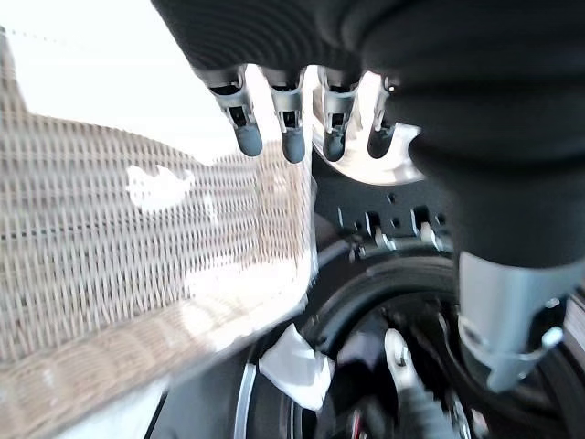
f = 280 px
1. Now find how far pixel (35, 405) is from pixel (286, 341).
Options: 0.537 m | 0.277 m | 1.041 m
0.277 m
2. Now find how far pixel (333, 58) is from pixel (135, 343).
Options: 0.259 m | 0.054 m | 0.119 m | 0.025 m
0.259 m
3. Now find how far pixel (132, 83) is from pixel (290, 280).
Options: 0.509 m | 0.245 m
0.245 m
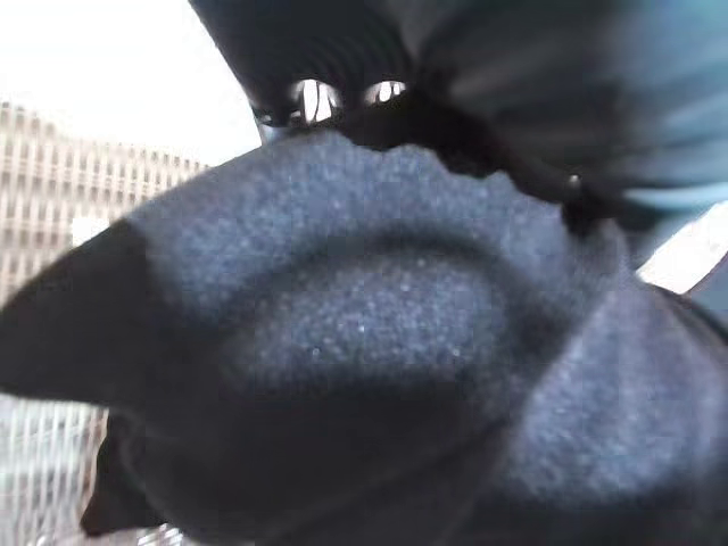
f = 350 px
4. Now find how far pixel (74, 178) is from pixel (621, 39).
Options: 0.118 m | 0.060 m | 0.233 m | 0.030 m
0.233 m
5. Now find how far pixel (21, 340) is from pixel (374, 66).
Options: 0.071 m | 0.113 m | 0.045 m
0.071 m
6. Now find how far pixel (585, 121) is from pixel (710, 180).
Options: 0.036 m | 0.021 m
0.021 m
